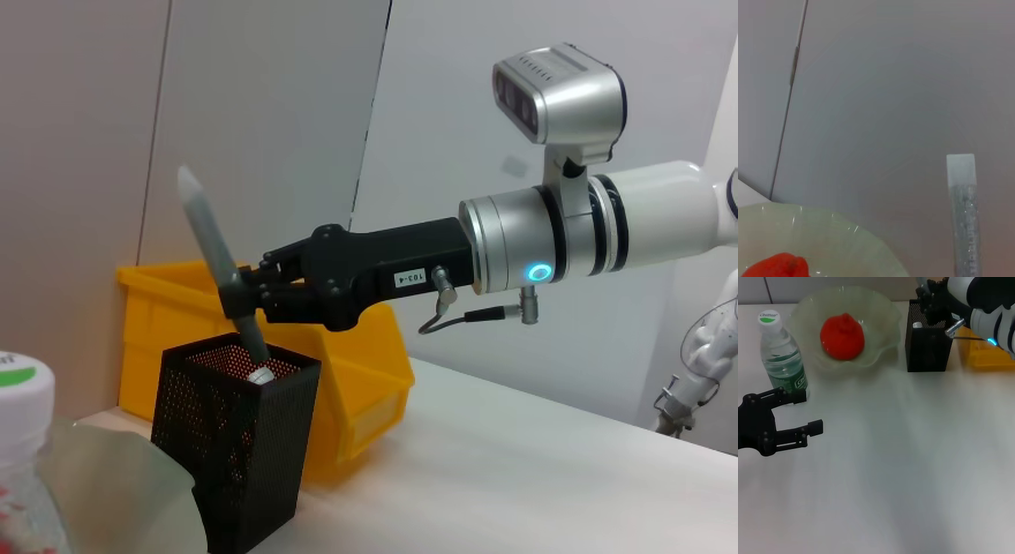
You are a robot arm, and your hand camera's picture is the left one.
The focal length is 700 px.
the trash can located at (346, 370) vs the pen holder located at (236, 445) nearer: pen holder
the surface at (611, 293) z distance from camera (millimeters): 845
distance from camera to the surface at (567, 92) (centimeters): 32.3
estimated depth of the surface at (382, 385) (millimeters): 603
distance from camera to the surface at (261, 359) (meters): 0.448
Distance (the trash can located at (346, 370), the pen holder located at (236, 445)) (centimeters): 22.9
